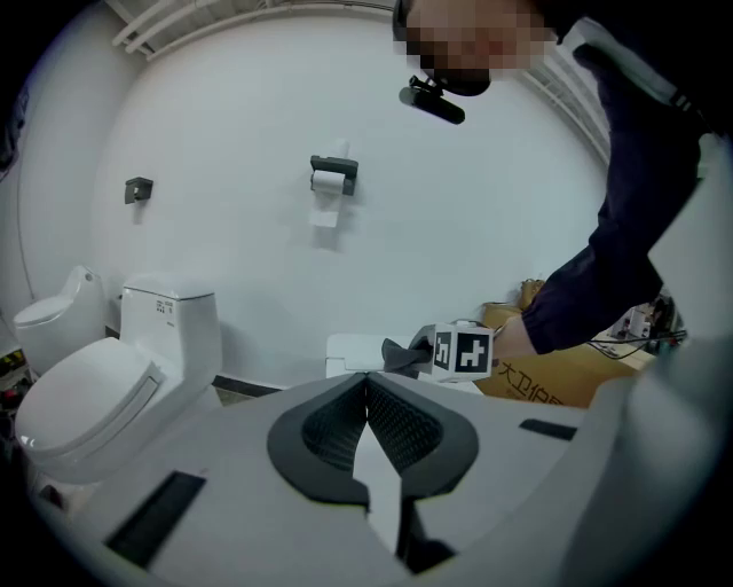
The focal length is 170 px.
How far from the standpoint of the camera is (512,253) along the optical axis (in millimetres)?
726

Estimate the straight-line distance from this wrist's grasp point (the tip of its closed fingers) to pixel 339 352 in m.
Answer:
0.403

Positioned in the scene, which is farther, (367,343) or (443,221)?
(443,221)

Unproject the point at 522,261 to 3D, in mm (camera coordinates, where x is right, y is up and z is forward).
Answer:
(852, 163, 743)

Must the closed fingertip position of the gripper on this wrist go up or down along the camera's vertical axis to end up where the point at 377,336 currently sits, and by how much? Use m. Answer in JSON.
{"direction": "down", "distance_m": 0.110}

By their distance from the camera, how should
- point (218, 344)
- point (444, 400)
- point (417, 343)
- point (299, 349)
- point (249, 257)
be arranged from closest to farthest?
point (444, 400) < point (417, 343) < point (218, 344) < point (249, 257) < point (299, 349)

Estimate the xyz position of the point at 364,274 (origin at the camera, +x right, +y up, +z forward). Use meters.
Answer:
(-0.004, 0.068, 0.676)

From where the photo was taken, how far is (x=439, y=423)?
0.179ft

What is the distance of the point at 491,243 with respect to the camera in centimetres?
70.2

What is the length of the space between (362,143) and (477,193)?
0.542 meters

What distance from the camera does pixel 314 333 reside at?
2.315 feet

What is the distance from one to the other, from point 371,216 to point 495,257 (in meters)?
0.625

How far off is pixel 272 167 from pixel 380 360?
80.2 cm

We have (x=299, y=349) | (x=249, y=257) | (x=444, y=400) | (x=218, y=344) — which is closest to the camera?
(x=444, y=400)

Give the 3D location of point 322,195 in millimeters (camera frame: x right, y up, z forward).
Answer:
(-154, 344, 561)

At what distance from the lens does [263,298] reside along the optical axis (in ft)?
2.145

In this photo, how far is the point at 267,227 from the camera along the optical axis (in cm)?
59.7

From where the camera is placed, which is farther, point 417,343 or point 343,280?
point 343,280

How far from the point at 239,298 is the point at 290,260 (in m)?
0.285

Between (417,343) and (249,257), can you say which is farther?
(249,257)

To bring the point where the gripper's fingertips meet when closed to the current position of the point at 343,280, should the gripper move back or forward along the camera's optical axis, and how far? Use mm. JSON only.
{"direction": "forward", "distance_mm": 561}

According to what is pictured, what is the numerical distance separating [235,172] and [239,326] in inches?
25.99

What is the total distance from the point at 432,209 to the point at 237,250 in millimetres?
812

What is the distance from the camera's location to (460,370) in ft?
0.635

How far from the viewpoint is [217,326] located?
492 mm

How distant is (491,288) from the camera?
751 mm

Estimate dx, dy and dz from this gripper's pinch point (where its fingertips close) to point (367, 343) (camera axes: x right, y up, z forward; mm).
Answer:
(-3, -118, 452)
